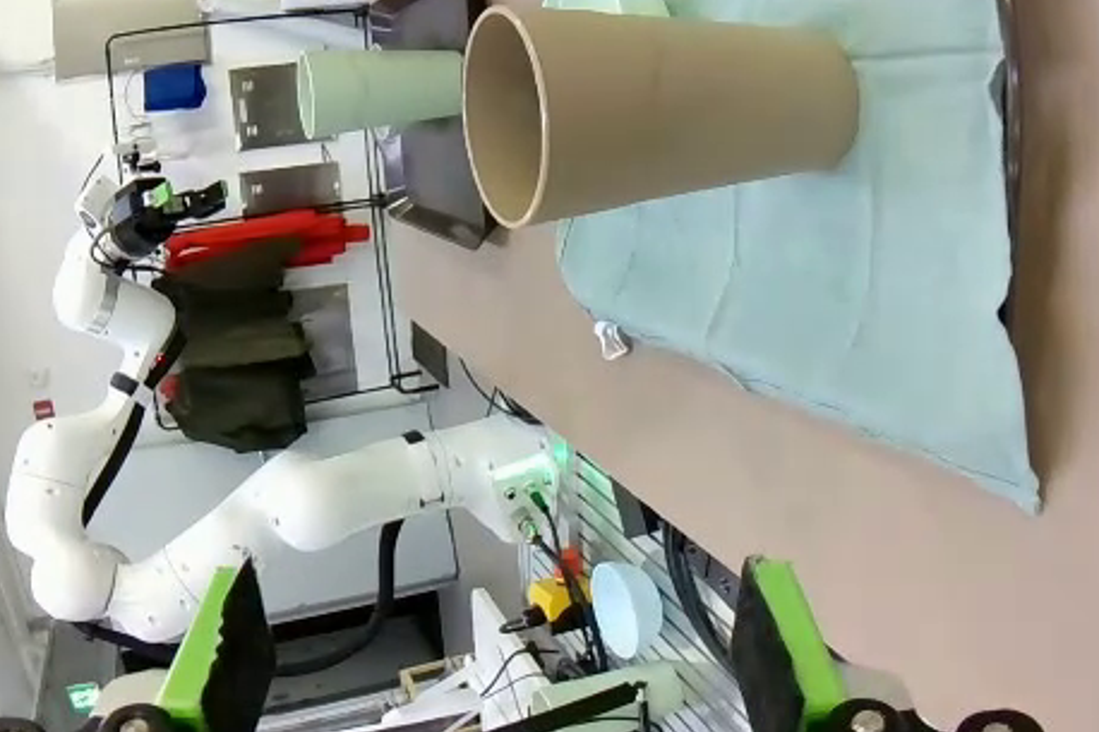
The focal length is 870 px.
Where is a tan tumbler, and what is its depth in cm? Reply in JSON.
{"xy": [598, 111], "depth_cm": 29.8}
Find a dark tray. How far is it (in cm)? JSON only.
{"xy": [433, 13], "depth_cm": 88.9}
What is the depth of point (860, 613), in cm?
41.2
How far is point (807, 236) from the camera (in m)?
0.402
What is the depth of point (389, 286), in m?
4.670
